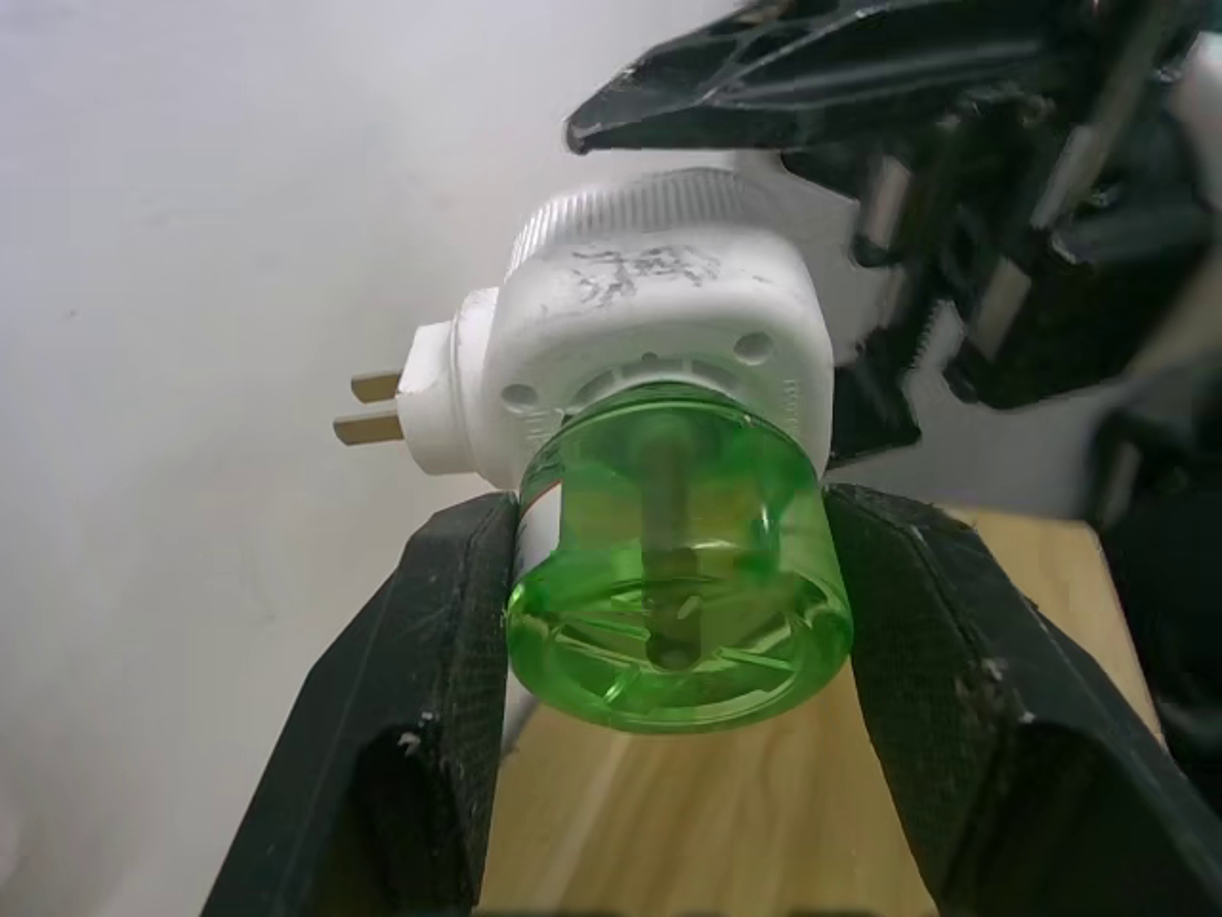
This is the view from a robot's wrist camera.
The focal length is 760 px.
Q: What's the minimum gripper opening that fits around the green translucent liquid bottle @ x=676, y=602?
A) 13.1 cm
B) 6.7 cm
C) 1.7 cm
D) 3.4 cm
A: D
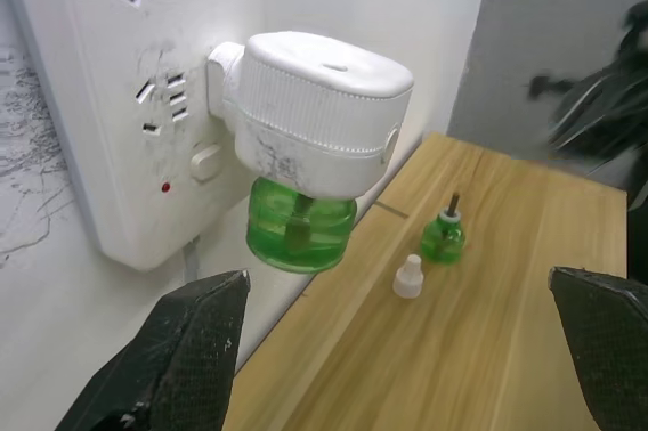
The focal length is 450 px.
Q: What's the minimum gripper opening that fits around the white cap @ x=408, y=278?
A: 2.5 cm
